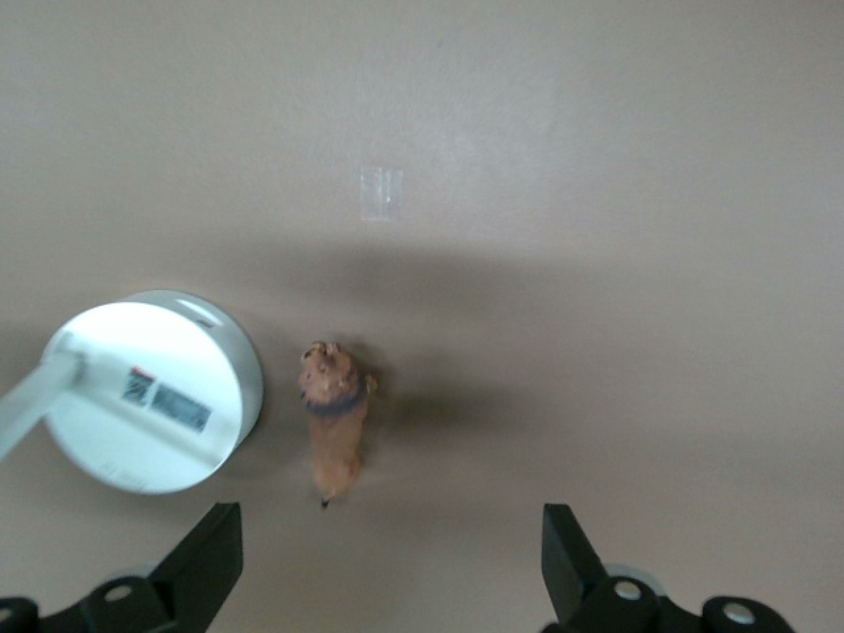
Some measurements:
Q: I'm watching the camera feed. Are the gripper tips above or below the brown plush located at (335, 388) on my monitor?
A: below
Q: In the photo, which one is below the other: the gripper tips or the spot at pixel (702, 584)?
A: the spot at pixel (702, 584)
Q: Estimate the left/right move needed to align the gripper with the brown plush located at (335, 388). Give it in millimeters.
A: 34 mm left
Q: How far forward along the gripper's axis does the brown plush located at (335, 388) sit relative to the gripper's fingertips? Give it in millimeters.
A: approximately 88 mm
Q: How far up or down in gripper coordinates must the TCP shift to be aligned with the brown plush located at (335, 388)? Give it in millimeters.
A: 22 mm up
